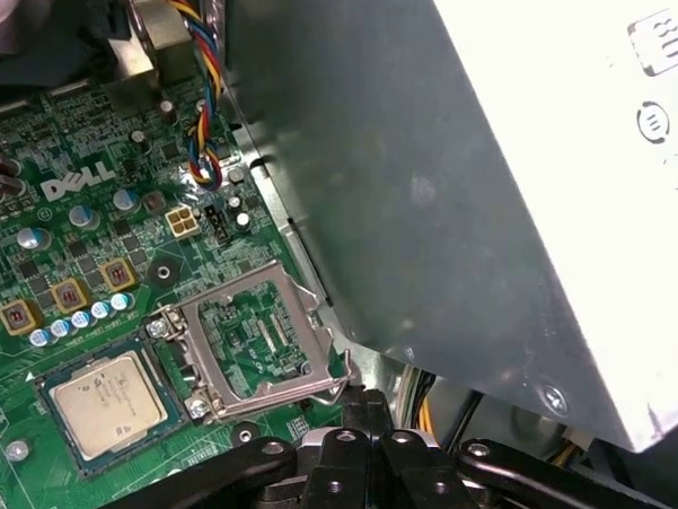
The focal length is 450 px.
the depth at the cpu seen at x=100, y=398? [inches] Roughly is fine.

7 in from the camera.

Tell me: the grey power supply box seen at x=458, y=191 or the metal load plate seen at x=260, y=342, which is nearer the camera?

The grey power supply box is the nearer one.

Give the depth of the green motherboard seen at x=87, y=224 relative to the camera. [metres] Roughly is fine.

It's 0.17 m away.

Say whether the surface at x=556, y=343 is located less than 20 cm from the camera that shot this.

yep

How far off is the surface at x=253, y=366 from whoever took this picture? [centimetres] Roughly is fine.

It's roughly 19 cm from the lens.

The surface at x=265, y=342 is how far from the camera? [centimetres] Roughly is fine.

Looks like 19 cm.

